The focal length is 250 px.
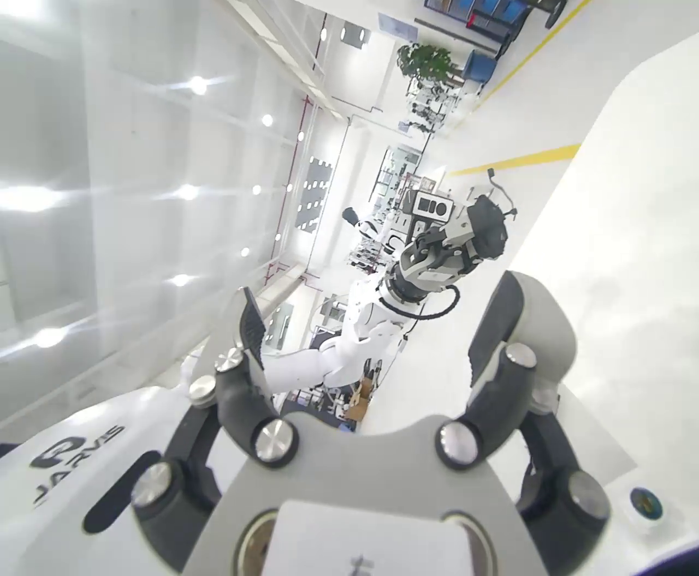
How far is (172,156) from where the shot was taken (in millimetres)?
4319

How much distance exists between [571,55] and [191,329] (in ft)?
26.134

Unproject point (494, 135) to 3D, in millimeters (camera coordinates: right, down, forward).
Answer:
(1668, -1816, 3275)

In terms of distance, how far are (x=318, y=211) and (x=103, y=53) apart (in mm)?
5529

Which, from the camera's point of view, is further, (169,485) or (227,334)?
(227,334)

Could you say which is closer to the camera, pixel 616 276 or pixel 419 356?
pixel 616 276

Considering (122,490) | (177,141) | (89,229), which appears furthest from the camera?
(177,141)

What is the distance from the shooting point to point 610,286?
1.271 ft

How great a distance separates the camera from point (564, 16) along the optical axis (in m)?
2.536

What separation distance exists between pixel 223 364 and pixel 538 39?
4.534 m

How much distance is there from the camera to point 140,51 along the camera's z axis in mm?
3433

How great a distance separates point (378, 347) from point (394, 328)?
6.7cm

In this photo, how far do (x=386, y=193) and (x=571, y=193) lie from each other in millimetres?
7692

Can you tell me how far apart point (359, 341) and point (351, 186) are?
8.166 meters

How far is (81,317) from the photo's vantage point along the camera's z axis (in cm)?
381.0

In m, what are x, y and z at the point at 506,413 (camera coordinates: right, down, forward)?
(0.035, 0.037, 0.062)

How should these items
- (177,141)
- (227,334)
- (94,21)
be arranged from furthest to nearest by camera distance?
1. (177,141)
2. (94,21)
3. (227,334)

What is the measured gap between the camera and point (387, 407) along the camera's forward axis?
332.7 centimetres

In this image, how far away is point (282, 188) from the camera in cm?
768.3

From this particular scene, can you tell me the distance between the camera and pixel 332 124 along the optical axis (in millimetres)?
7829

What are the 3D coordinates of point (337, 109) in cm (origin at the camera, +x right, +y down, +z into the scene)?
(-105.8, -503.7, 764.6)

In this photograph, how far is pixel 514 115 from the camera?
9.453 feet

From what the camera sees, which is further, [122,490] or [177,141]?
[177,141]
